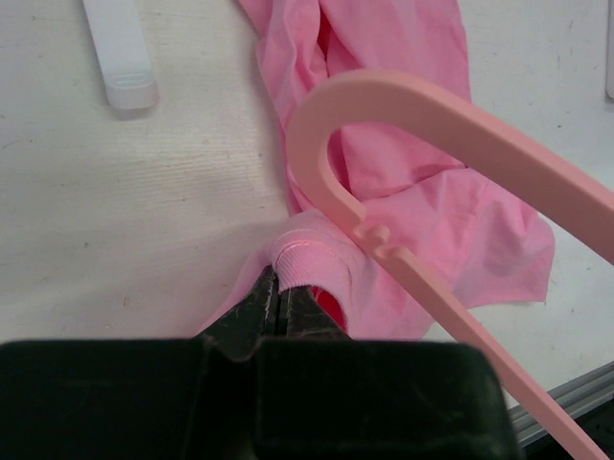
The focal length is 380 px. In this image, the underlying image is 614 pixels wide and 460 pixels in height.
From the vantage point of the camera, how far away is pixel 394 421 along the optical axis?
0.030 meters

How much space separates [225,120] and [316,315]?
211 millimetres

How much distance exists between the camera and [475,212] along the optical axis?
0.302 metres

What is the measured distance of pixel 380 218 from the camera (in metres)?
0.281

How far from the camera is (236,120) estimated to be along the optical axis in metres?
0.273

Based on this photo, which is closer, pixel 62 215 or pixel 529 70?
pixel 62 215

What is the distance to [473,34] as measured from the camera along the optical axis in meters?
0.355

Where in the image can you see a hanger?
[431,113]

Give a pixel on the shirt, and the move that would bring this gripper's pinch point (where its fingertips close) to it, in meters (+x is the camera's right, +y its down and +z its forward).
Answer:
(393, 38), offset (0.072, -0.155, 0.115)

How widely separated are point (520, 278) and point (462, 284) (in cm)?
8.4

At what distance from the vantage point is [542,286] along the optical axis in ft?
1.276

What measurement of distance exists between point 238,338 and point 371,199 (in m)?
0.223

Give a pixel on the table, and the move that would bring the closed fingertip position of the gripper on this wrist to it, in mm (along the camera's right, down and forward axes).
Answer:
(145,212), offset (-99, -31, 103)

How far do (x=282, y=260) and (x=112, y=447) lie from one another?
0.329ft

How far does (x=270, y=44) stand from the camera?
248 mm

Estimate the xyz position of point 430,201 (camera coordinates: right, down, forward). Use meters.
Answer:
(0.101, -0.025, 0.291)

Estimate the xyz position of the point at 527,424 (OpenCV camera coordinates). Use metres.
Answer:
(0.257, 0.216, 0.421)

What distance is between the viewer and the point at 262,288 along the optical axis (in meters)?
0.116

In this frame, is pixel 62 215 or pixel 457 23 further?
pixel 457 23
